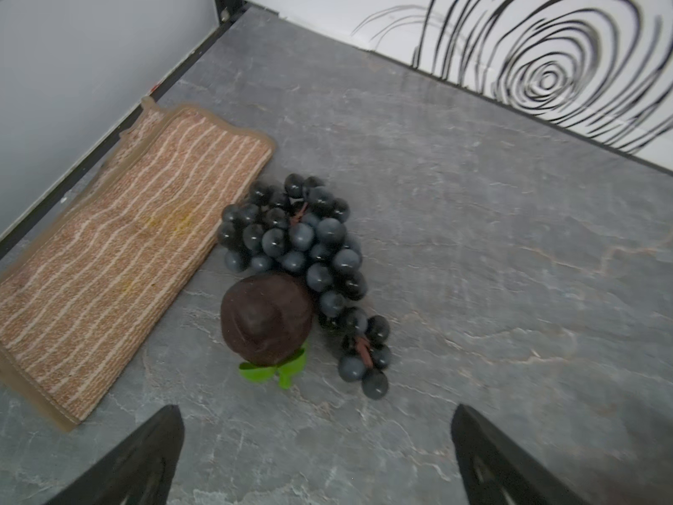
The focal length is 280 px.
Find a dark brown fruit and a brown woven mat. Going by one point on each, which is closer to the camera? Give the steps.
Dark brown fruit: at (266, 319), depth ≈ 16.4 cm
Brown woven mat: at (114, 262), depth ≈ 21.5 cm
Comparison: 16.4 < 21.5
Closer: dark brown fruit
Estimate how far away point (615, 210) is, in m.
0.30
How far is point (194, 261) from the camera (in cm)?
22.2
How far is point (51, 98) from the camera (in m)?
0.26
